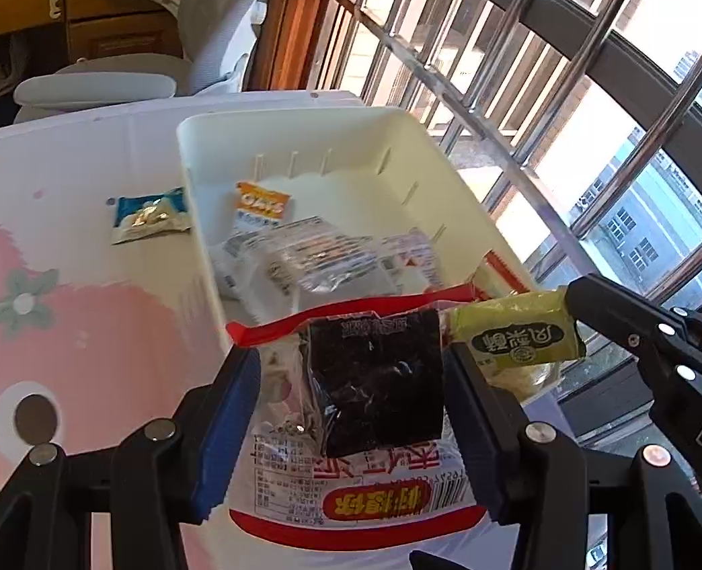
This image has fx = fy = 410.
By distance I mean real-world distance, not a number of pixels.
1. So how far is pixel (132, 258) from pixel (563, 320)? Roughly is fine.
33 centimetres
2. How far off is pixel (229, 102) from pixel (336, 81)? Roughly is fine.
41 centimetres
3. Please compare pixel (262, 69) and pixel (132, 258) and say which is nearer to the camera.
Pixel (132, 258)
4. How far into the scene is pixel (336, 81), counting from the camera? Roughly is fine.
81 centimetres
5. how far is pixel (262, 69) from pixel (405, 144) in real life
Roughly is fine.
67 centimetres
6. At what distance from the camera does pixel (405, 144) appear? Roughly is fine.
43 centimetres
